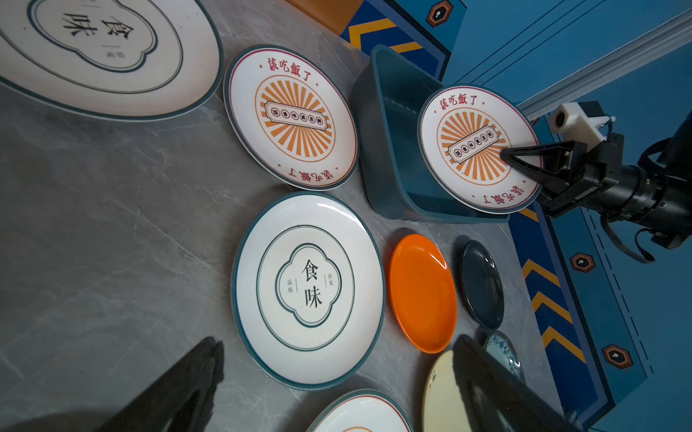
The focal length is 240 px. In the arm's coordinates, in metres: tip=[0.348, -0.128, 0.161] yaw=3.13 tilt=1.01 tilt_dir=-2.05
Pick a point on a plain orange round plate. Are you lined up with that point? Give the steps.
Plain orange round plate: pixel (421, 282)
Going straight down, the gripper lands at: (237, 336)
Offset right in the picture ≈ 0.261 m
Offset up in the picture ≈ 0.059 m
Picture right, in the arm's axes = (cos(yaw), sin(yaw)) = (cos(3.13), sin(3.13)) = (-1.000, 0.012)
Picture up, in the arm's axes = (-sin(yaw), cos(yaw)) = (-0.012, -1.000)
Move = offset right × picture right + offset up × picture up = 0.261 × (-1.000, 0.012) + 0.059 × (-0.012, -1.000) = (-0.262, -0.056) m
Goal = tip + move = (0.348, -0.128) + (-0.262, -0.056) = (0.086, -0.184) m
Distance to move = √((-0.262)² + (-0.056)²) = 0.268 m
Lined up (within 0.02 m)? 0.268 ≥ 0.02, so no
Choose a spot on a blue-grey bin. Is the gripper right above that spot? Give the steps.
Blue-grey bin: pixel (393, 87)
Going straight down, the gripper lands at: (237, 336)
Offset right in the picture ≈ 0.203 m
Offset up in the picture ≈ 0.361 m
Picture right, in the arm's axes = (cos(yaw), sin(yaw)) = (cos(3.13), sin(3.13)) = (-1.000, 0.012)
Picture up, in the arm's axes = (-sin(yaw), cos(yaw)) = (-0.012, -1.000)
Move = offset right × picture right + offset up × picture up = 0.203 × (-1.000, 0.012) + 0.361 × (-0.012, -1.000) = (-0.207, -0.359) m
Goal = tip + move = (0.348, -0.128) + (-0.207, -0.359) = (0.141, -0.487) m
Distance to move = √((-0.207)² + (-0.359)²) = 0.414 m
Lined up (within 0.02 m)? 0.414 ≥ 0.02, so no
